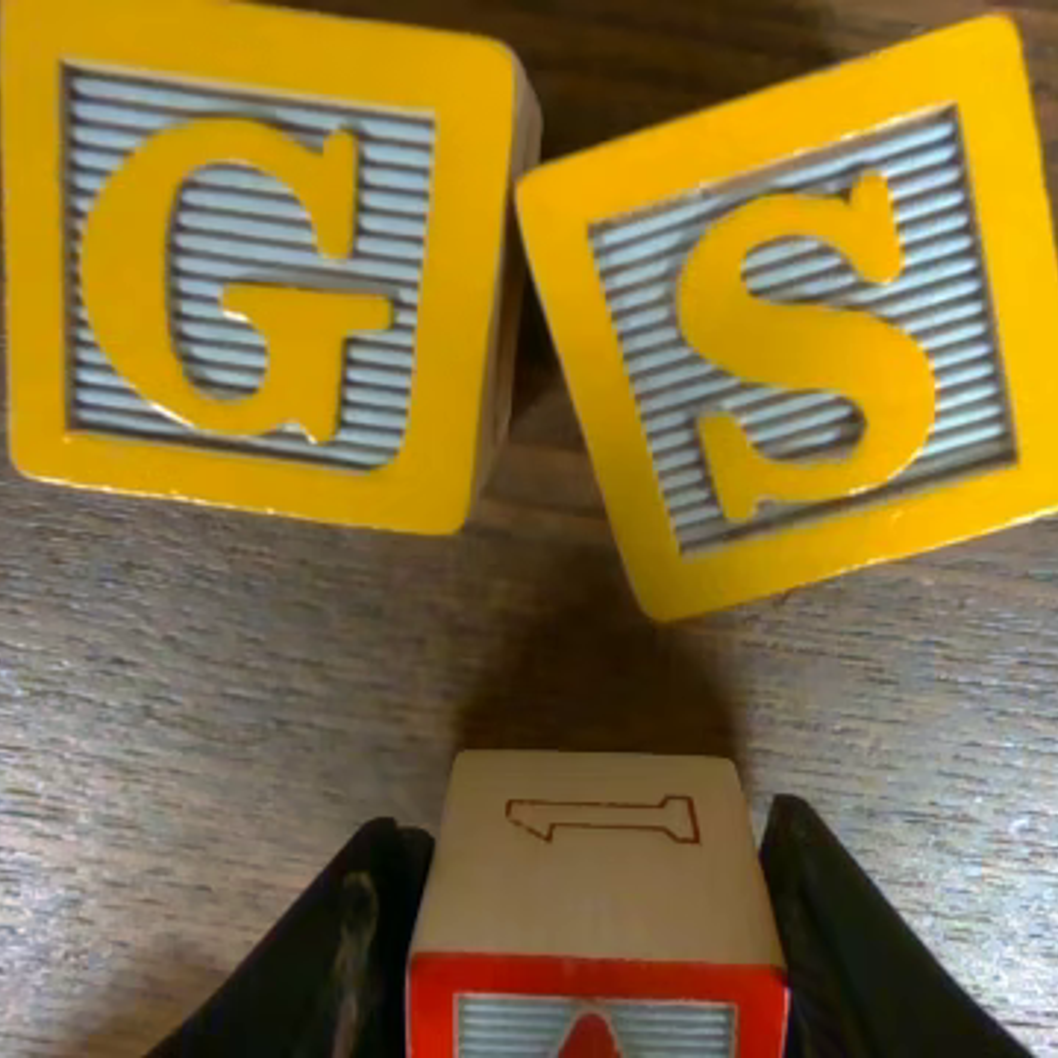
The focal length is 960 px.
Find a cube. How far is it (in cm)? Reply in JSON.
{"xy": [595, 953], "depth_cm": 7.4}
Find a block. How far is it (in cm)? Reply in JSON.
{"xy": [797, 268], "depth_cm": 5.7}
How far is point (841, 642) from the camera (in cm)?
9.9
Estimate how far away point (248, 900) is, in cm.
11.1
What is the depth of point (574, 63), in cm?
8.3
